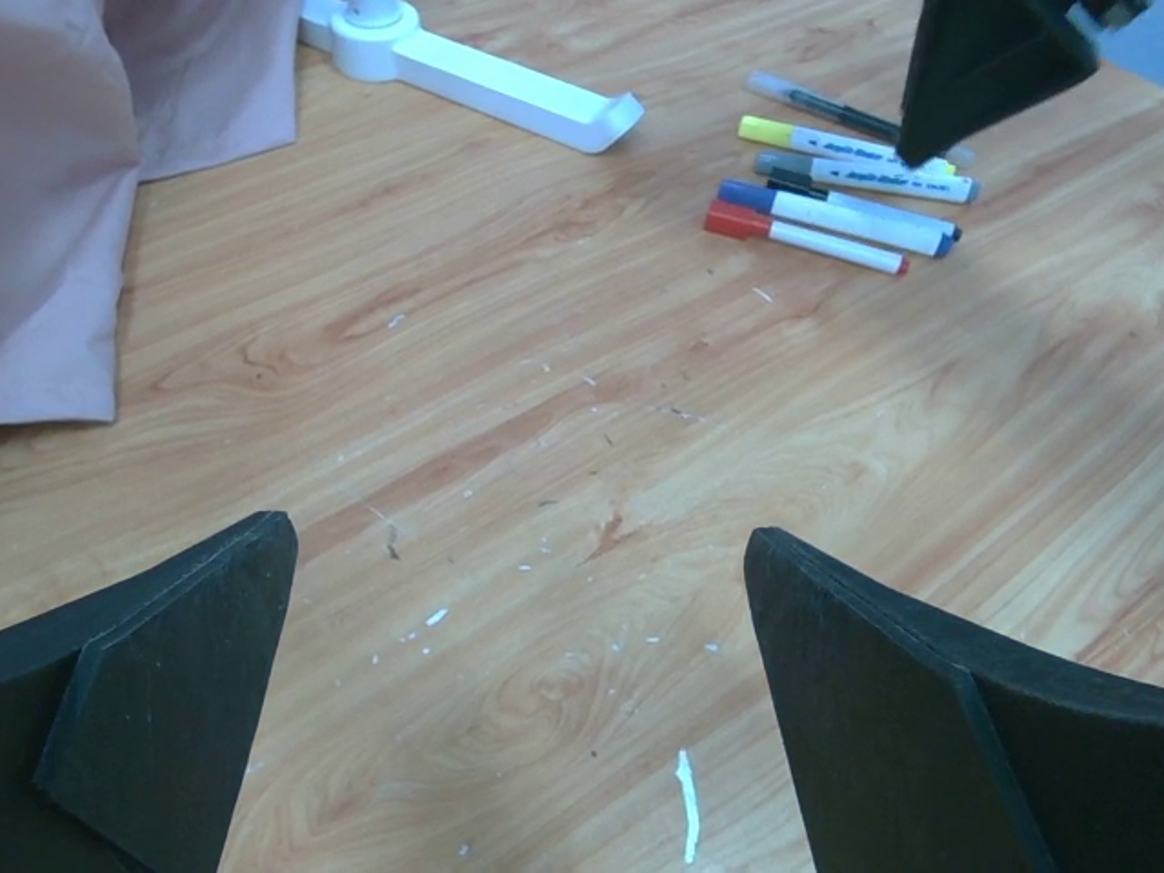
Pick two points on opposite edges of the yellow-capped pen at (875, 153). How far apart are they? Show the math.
Actual size ≈ 12.2 cm
Edges: (739, 126), (955, 169)
Size in the image = sqrt((955 - 739)^2 + (169 - 126)^2) = 220 px
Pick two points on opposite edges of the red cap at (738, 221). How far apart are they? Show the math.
Actual size ≈ 3.2 cm
Edges: (708, 214), (768, 229)
Size in the image = sqrt((768 - 708)^2 + (229 - 214)^2) = 62 px
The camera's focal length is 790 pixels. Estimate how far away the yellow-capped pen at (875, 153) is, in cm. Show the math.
Distance = focal length * actual size / size in the image = 790 * 12.2 / 220 = 43.8 cm
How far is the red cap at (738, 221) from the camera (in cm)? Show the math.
Distance = focal length * actual size / size in the image = 790 * 3.2 / 62 = 40.8 cm
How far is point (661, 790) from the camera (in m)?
0.26
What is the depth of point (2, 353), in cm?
33.0
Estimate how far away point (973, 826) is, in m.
0.07
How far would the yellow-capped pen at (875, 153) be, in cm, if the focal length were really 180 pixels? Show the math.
Distance = focal length * actual size / size in the image = 180 * 12.2 / 220 = 10.0 cm
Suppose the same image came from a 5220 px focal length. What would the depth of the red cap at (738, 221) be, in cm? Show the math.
Distance = focal length * actual size / size in the image = 5220 * 3.2 / 62 = 269.4 cm
